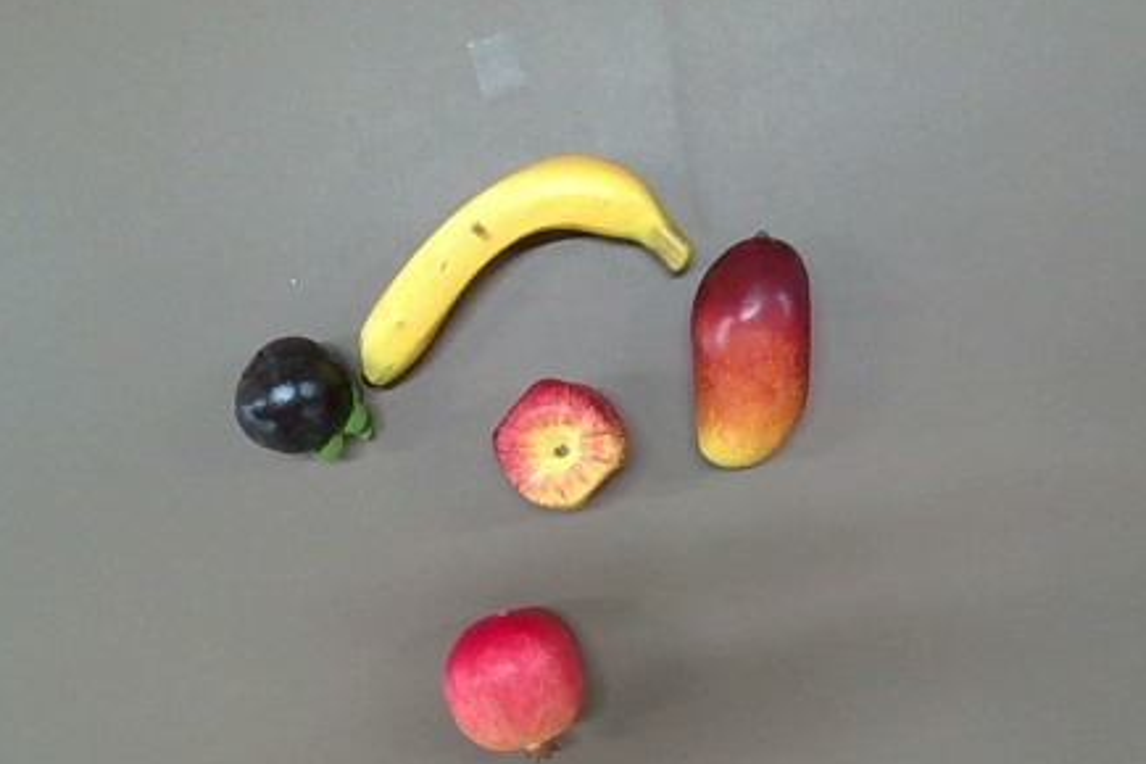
Could you tell me the width of the red fruit @ [515, 667]? Give it in centimeters. Just the number.

7.5

